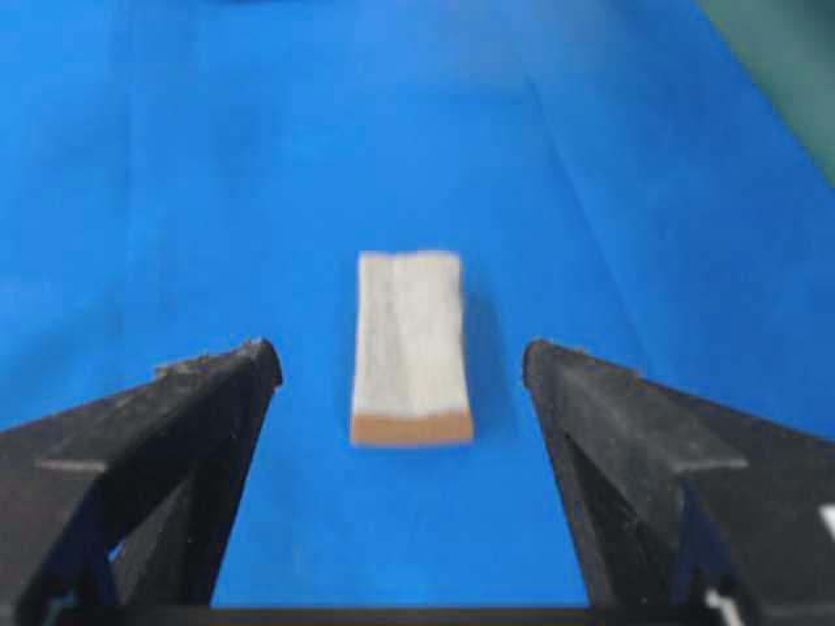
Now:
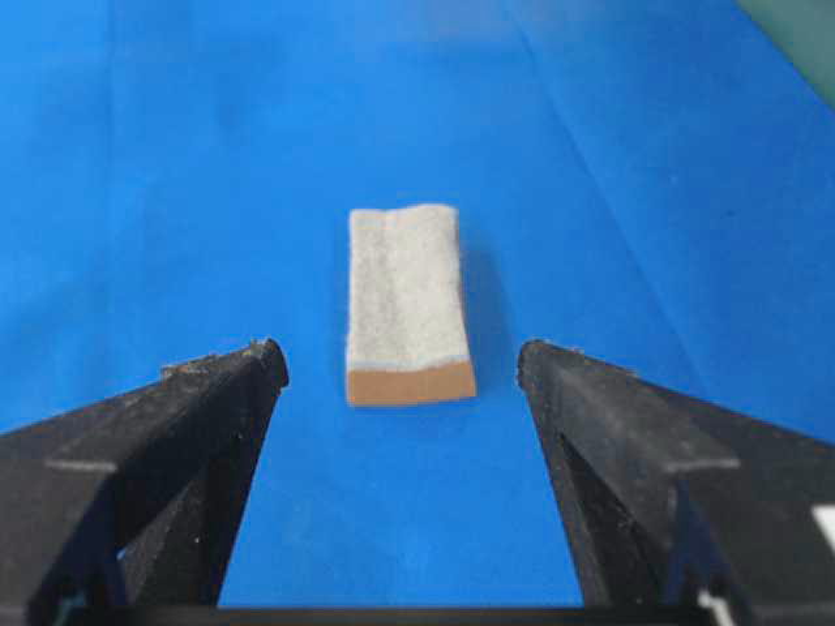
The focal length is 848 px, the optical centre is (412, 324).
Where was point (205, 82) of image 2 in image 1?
[221, 114]
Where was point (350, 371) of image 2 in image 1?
[355, 413]
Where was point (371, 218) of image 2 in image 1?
[380, 264]
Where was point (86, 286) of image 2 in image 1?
[105, 317]
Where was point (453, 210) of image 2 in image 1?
[457, 261]
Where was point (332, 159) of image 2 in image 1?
[342, 199]
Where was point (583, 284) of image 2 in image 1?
[578, 335]
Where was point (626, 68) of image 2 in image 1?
[627, 118]
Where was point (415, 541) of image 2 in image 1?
[413, 581]
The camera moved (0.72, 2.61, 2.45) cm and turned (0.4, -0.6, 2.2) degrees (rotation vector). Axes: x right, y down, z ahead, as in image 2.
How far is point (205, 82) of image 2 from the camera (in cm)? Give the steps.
In image 1: (221, 114)
Lens distortion: small
Without the rotation = (221, 114) rotated by (-0.4, 0.6, -2.2) degrees = (223, 128)
Disparity in y = 128 - 82 = 46 px
Pixels from centre = 128 - 324 = -196 px
Depth = (focal length × move down - pixels from centre × move ahead) / disparity = (848 × 2.61 - (-196) × 2.45) / 46 = (2213.28 - (-480.2)) / 46 = 2693.48 / 46 = 58.6 cm
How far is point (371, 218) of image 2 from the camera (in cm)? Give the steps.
In image 1: (380, 264)
Lens distortion: small
Without the rotation = (380, 264) rotated by (-0.4, 0.6, -2.2) degrees = (387, 271)
Disparity in y = 271 - 218 = 53 px
Pixels from centre = 271 - 324 = -53 px
Depth = (focal length × move down - pixels from centre × move ahead) / disparity = (848 × 2.61 - (-53) × 2.45) / 53 = (2213.28 - (-129.85)) / 53 = 2343.13 / 53 = 44.2 cm
